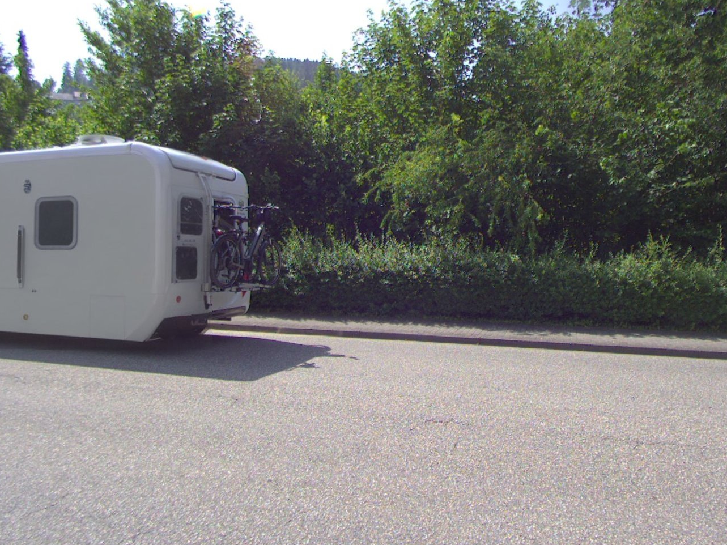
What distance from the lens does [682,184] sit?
1080 cm

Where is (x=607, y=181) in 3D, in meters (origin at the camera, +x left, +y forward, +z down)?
(-5.07, 11.53, -1.82)

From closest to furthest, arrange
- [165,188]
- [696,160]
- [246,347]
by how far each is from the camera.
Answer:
[165,188], [246,347], [696,160]

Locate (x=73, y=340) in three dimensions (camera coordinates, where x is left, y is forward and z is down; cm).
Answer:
(398, 770, 90)

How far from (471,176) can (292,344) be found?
4.61 m

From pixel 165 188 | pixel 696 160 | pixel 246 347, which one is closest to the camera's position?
pixel 165 188

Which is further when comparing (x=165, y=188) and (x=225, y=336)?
(x=225, y=336)

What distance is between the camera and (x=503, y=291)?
9.92 m

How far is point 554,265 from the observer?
32.1 feet

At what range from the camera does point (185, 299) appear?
281 inches

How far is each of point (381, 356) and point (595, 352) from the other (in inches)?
116

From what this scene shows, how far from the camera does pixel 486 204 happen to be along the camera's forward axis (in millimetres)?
10906

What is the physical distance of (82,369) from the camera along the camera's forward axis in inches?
256

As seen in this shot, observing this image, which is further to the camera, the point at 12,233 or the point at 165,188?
the point at 12,233

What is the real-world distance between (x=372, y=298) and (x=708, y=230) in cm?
662

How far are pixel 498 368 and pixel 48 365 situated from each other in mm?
5294

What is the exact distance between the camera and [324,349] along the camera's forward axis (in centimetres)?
771

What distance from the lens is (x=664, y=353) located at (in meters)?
7.47

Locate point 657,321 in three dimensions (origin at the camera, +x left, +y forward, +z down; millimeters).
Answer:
(-4887, 9218, 785)

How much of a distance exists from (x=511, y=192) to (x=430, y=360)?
16.6 feet

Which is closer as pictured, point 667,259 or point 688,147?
point 667,259

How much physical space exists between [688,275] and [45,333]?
10368mm

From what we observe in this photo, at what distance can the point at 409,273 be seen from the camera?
10.4 metres
